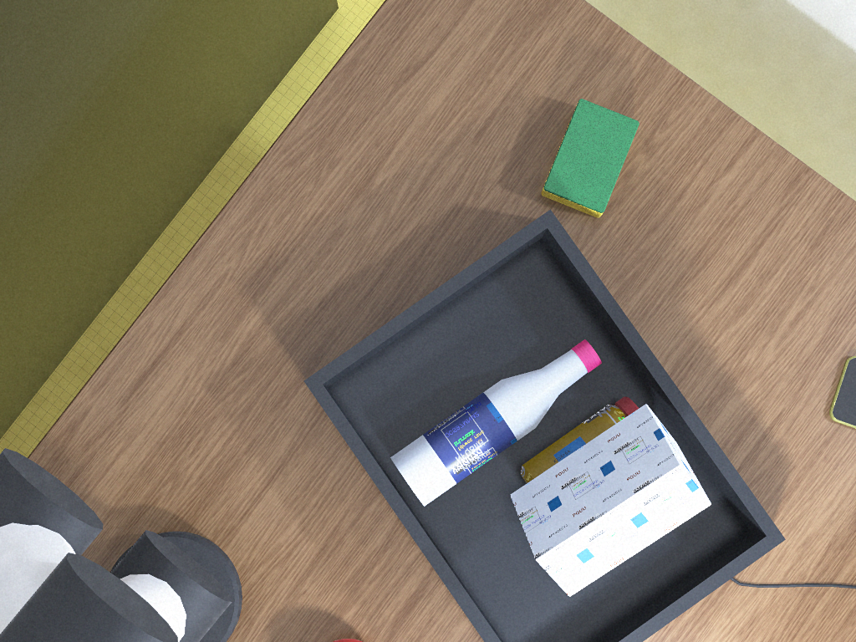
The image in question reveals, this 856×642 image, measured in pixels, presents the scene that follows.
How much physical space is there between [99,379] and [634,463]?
1.847 feet

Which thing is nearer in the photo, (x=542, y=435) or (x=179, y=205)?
(x=542, y=435)

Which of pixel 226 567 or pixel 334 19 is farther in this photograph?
pixel 334 19

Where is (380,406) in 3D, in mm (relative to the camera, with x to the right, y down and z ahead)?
(-49, 89, 1611)

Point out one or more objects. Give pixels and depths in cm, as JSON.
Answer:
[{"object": "box", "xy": [608, 501], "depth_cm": 143.6}]

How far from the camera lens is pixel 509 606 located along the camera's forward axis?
159.4 cm

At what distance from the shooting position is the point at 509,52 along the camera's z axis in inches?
64.82

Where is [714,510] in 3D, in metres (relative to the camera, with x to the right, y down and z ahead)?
(0.295, 0.195, 1.603)

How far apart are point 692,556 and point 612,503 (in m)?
0.210

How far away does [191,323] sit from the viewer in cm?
162.1

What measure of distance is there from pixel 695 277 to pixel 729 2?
1.418ft

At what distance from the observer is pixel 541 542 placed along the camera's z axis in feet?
4.758

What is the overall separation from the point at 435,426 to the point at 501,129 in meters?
0.324

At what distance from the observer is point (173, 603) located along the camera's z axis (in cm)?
135.7

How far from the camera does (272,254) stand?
1.627 meters

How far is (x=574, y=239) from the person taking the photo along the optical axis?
1630 mm

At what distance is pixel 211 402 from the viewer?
1614mm

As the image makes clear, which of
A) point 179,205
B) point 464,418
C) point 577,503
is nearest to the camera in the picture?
point 577,503
